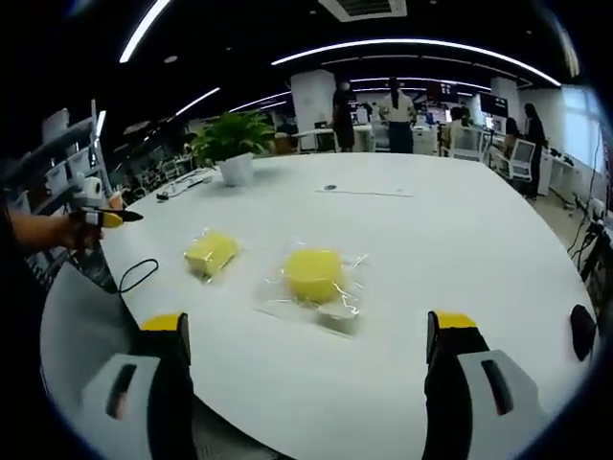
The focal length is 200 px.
point (385, 207) z distance from camera (centimetres) ... 45.4
distant one of the round block @ (313, 273), the large white table @ (460, 240) ... large white table
camera range to the leafy green plant @ (233, 136) (centimetres) ... 71.1
the squarish block @ (212, 253) depth (centimetres) ... 33.9
distant one of point (192, 115), point (436, 167) ... point (192, 115)
nearest pick (point (270, 95), point (286, 338)) ... point (286, 338)
range to point (363, 161) (centimetres) ... 86.8
point (174, 131) distance from viewpoint (centimetres) ... 440.4
